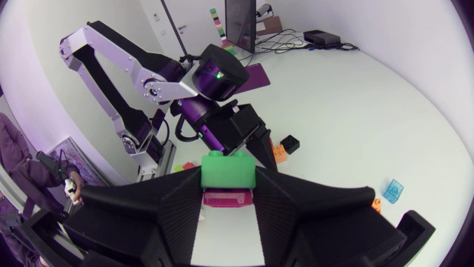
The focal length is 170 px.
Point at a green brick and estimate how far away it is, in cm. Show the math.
Position in the image: (227, 171)
Opposite edges: (201, 169), (255, 169)
Apparent size = 255 - 201 = 54 px
Actual size ~ 3.1 cm
Depth = focal length * actual size / apparent size = 170 * 3.1 / 54 = 9.8 cm
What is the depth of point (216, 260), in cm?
21.8
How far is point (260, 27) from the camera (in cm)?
182.5
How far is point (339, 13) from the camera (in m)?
0.64
